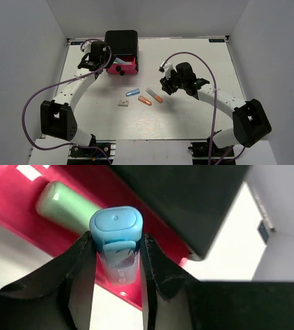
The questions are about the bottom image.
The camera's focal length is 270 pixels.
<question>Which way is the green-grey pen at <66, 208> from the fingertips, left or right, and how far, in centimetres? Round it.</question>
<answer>left 3 centimetres</answer>
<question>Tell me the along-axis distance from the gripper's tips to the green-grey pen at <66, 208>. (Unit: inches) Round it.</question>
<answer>1 inch</answer>
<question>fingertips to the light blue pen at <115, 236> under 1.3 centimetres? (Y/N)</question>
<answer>N</answer>
